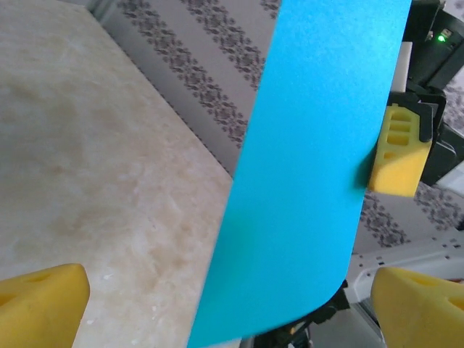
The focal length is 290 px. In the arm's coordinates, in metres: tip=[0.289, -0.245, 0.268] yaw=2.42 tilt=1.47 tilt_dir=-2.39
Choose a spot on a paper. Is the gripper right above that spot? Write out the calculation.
Paper: at (312, 167)
Going straight down, the gripper lands: below the image
Error right in the image ≈ 0.025 m
Error up in the image ≈ 0.062 m
Image right, in the arm's axes = (cos(yaw), sin(yaw)) = (cos(2.42), sin(2.42)) = (-0.751, 0.661)
Image up, in the arm's axes = (-sin(yaw), cos(yaw)) = (-0.661, -0.751)
Move = error right × image right + error up × image up = 0.025 × (-0.751, 0.661) + 0.062 × (-0.661, -0.751) = (-0.060, -0.030) m
New position = tip + move = (0.289, -0.245) + (-0.060, -0.030) = (0.229, -0.275) m
Distance to move = √((-0.060)² + (-0.030)²) = 0.067 m
Lined up (within 0.02 m)? 0.067 ≥ 0.02, so no
